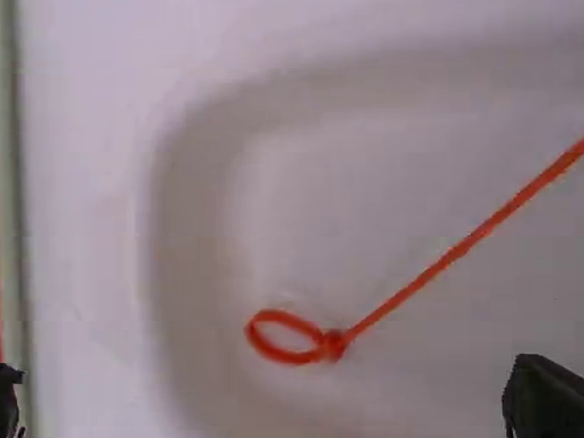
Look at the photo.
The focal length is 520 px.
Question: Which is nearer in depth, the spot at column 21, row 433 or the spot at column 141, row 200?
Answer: the spot at column 141, row 200

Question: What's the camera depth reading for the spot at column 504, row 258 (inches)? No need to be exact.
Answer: 7 in

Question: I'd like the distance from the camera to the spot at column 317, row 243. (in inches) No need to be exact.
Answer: 8 in

